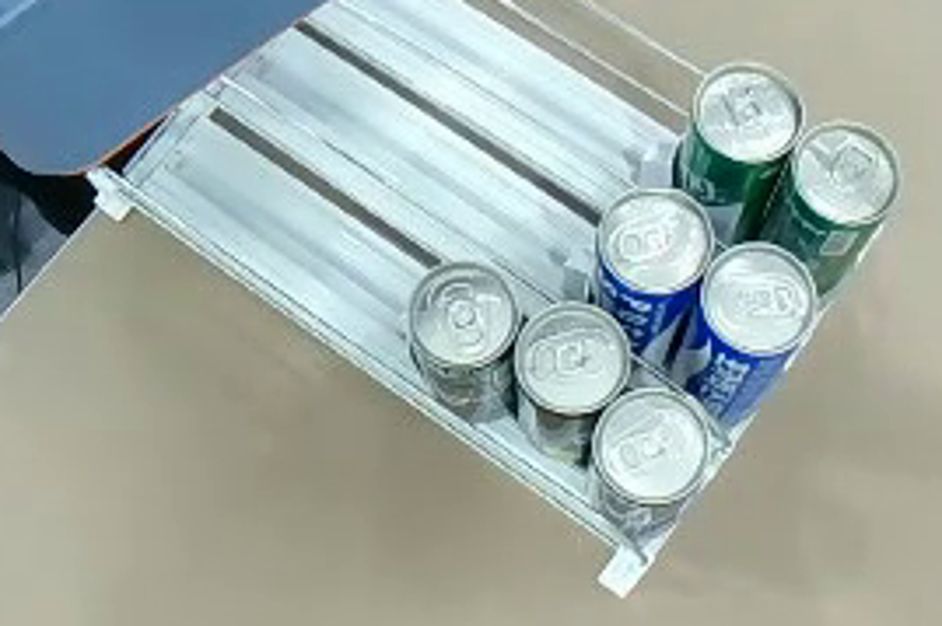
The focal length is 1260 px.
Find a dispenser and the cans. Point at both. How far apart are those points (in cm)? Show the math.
Dispenser: at (421, 103), depth ~ 73.0 cm
Cans: at (649, 326), depth ~ 57.8 cm
Gap in the image plane ~ 16.8 cm
Depth gap = 73.0 - 57.8 = 15.2 cm
Straight-line distance = sqrt(gap in the image plane**2 + depth gap**2) = sqrt(16.8**2 + 15.2**2) = 22.7 cm
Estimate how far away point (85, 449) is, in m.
0.698
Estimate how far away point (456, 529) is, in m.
0.663
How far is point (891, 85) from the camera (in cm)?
70.1
